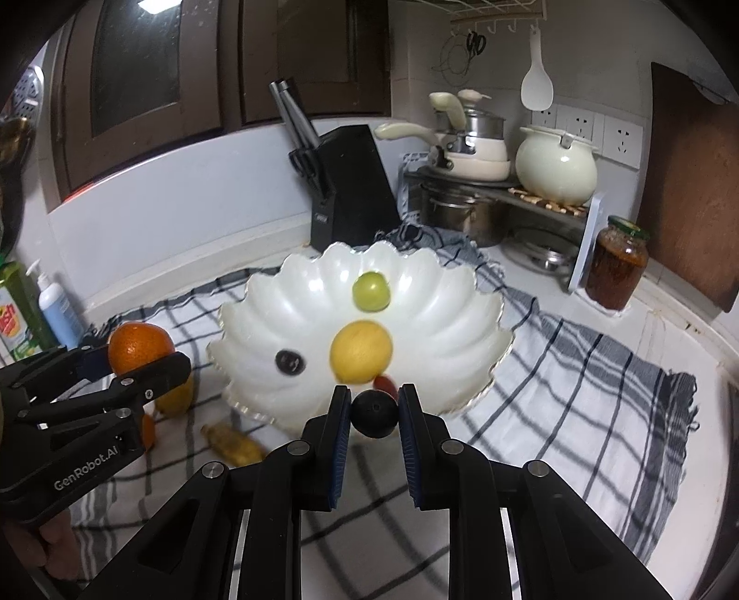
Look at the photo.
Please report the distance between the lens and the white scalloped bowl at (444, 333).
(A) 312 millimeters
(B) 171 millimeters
(A) 312 millimeters
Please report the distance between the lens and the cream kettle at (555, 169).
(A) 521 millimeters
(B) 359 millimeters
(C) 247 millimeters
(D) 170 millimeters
(B) 359 millimeters
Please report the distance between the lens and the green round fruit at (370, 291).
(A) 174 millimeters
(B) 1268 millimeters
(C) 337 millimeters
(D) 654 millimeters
(C) 337 millimeters
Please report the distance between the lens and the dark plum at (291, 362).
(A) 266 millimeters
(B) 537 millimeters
(A) 266 millimeters
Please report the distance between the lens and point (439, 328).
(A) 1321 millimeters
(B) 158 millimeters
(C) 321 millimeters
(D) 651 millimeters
(C) 321 millimeters
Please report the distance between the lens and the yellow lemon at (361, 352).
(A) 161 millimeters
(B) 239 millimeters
(B) 239 millimeters
